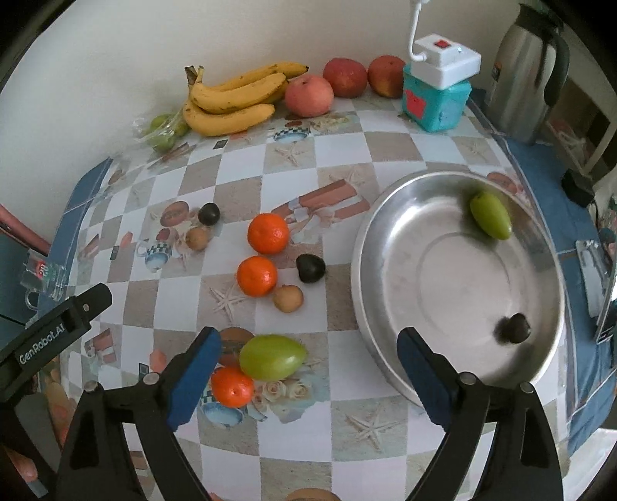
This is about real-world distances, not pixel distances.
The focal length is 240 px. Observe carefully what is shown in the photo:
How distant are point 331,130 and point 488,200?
0.720ft

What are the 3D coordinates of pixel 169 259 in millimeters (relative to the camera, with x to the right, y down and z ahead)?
(-171, -7, 260)

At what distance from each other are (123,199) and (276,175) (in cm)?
30.8

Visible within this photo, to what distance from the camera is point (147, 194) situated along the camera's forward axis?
1.036 ft

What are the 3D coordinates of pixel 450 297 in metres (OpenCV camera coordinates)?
(0.134, 0.030, 0.190)

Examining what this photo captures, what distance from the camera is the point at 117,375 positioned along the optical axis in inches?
8.45

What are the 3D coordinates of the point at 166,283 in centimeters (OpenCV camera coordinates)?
(-17.0, 2.2, 24.8)

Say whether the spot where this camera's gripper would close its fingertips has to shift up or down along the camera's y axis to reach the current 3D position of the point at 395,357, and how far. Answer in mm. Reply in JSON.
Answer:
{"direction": "down", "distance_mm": 36}

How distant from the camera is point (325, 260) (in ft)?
0.737

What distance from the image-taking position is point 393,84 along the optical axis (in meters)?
0.279

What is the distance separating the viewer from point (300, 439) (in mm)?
168

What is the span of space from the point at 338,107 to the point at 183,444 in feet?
1.637

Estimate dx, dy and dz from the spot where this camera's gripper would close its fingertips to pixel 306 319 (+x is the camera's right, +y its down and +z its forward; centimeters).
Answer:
(-0.1, 1.2, 7.8)

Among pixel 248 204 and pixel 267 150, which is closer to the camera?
pixel 248 204

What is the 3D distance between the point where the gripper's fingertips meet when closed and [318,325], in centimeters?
7.7

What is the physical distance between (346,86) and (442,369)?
1.277ft

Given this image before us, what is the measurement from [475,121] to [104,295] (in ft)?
1.719

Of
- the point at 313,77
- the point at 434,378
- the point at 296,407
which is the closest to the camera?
the point at 434,378

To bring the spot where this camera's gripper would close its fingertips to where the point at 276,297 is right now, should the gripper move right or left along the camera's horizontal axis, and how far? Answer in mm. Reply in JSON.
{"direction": "left", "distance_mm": 27}

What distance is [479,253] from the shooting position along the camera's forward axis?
0.652 ft

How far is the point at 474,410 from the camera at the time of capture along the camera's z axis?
0.050 metres

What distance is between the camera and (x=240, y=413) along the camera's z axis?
18.4 cm

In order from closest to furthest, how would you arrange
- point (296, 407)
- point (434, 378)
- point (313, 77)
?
point (434, 378) → point (296, 407) → point (313, 77)

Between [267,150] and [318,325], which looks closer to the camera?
[318,325]

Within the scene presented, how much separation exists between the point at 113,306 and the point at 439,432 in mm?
420

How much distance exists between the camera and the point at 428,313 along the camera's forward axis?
18.9 centimetres

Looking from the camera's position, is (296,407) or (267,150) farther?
(267,150)
